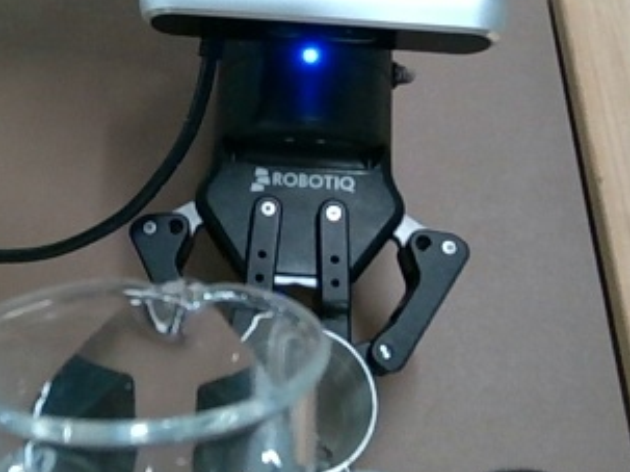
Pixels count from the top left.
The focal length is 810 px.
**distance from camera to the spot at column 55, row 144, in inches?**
Approximately 17.0 in

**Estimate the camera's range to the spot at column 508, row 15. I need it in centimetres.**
Approximately 45.8 cm

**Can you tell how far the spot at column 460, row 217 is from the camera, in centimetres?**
Approximately 41.4 cm

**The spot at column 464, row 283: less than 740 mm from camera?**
Yes

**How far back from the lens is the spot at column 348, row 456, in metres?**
Approximately 0.296 m

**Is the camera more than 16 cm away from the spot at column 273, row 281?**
Yes

